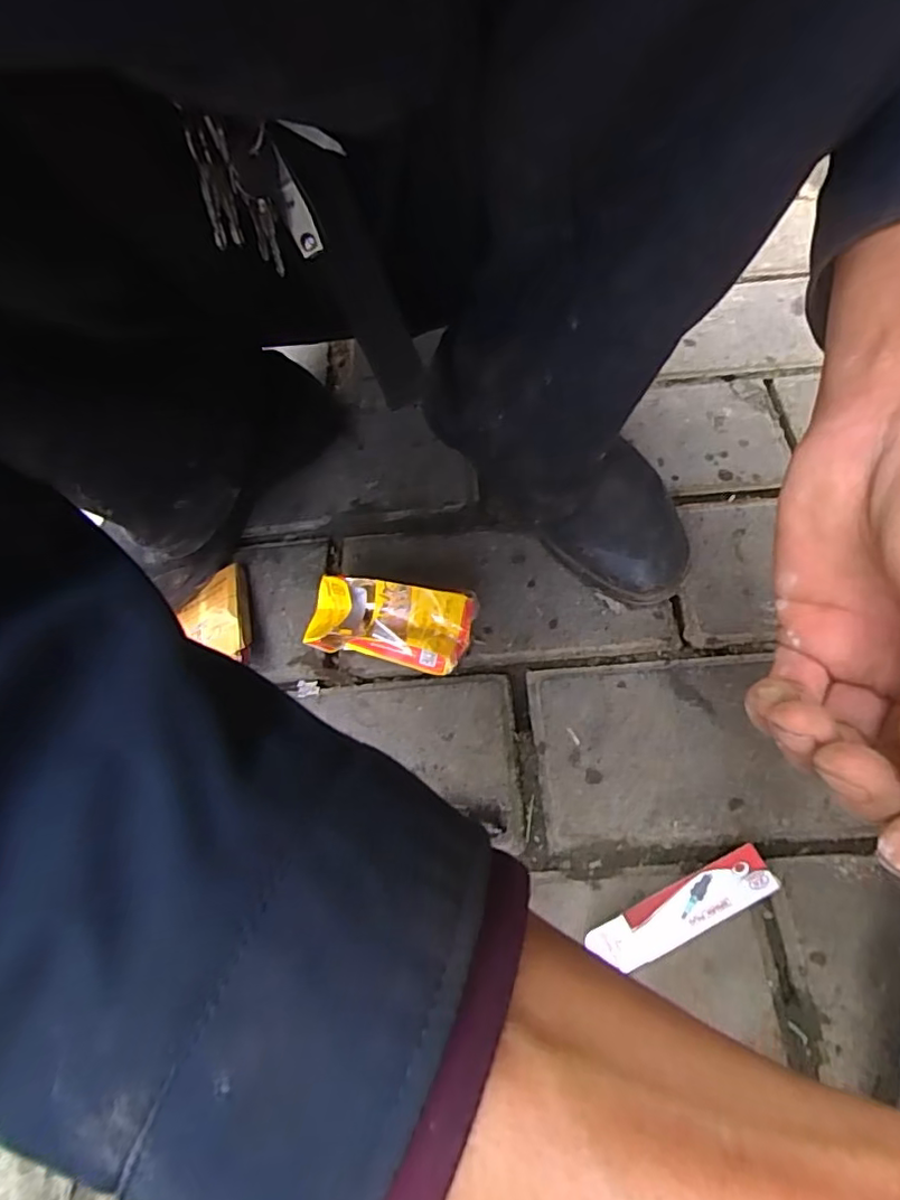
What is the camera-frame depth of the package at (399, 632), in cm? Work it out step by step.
Edge pixels: (314, 606), (470, 640)
Actual size across the view: about 11.0 cm
Size in the image = sqrt((470 - 314)^2 + (640 - 606)^2) = 160 px
Focal length: about 640 px
Distance = focal length * actual size / size in the image = 640 * 11.0 / 160 = 44.0 cm
